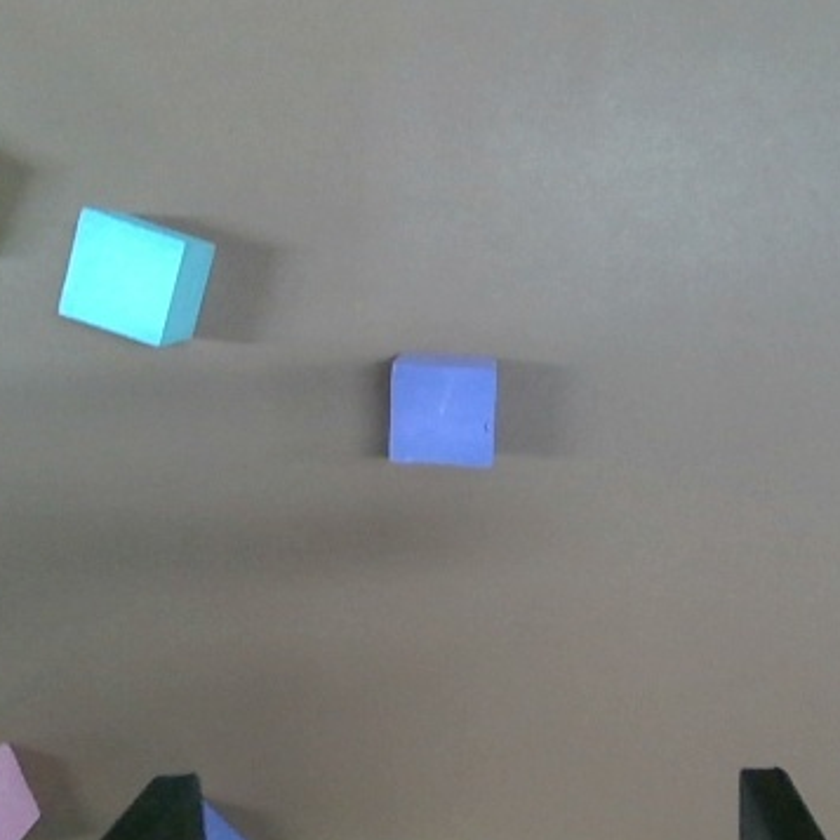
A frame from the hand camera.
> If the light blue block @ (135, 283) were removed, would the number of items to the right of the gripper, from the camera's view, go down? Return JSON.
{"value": "no"}
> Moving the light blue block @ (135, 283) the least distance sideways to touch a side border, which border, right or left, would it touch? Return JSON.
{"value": "left"}
